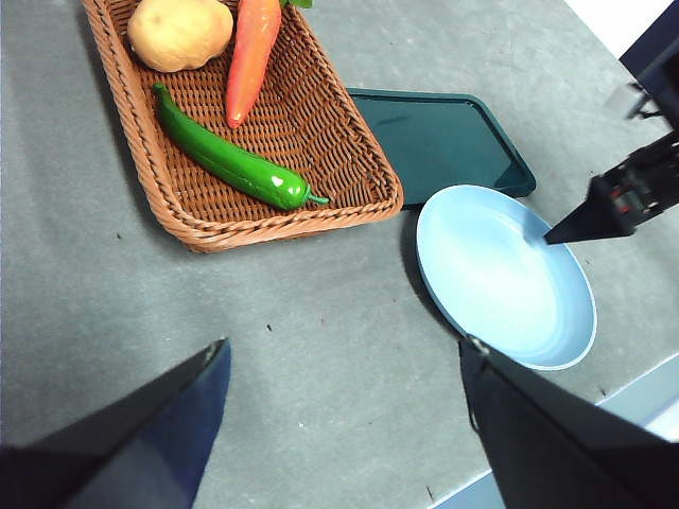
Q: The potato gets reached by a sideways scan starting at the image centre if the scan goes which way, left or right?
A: Left.
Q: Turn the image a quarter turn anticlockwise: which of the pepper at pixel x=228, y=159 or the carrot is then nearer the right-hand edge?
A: The pepper.
